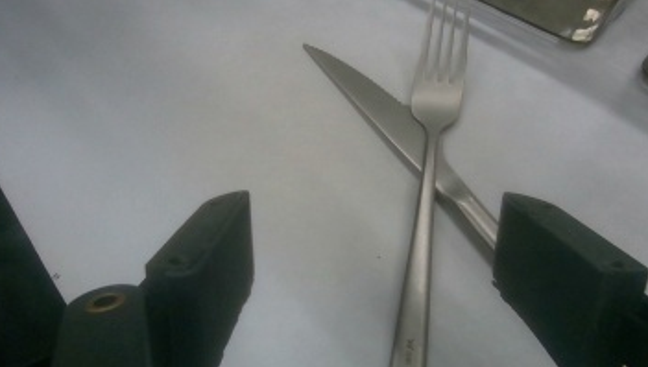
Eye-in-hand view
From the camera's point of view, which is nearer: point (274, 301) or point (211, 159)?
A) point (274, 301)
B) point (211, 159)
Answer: A
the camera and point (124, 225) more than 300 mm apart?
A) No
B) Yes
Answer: A
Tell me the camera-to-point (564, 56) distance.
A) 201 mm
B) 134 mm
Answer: A
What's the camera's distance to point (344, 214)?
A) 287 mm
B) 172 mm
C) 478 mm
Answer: B
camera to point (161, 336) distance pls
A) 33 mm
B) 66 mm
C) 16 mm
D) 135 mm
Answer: B
